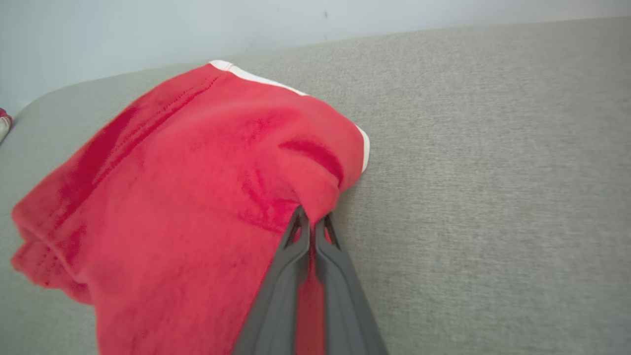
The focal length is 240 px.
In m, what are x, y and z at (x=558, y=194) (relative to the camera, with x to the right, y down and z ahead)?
(0.133, 0.009, 0.126)

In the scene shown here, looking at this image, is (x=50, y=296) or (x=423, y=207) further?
(x=50, y=296)

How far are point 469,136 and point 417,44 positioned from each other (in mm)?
119

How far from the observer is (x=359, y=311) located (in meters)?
0.058

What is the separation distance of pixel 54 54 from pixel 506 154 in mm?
1003

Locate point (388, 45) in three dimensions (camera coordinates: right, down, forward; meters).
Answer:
(0.072, -0.129, 0.231)

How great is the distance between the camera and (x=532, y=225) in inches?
4.78

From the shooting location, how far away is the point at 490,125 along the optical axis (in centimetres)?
15.6

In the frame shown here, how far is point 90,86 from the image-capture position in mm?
347

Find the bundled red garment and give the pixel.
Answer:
(187, 197)

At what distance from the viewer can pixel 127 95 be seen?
0.939ft

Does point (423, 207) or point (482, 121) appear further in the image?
point (482, 121)

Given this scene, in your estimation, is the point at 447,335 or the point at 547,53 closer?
the point at 447,335

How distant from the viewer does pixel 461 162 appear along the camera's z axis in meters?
0.146

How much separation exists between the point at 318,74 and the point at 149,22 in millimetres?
522

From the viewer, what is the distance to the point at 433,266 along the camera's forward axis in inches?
4.79

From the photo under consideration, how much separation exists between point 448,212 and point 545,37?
0.654ft

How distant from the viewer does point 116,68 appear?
0.635 meters
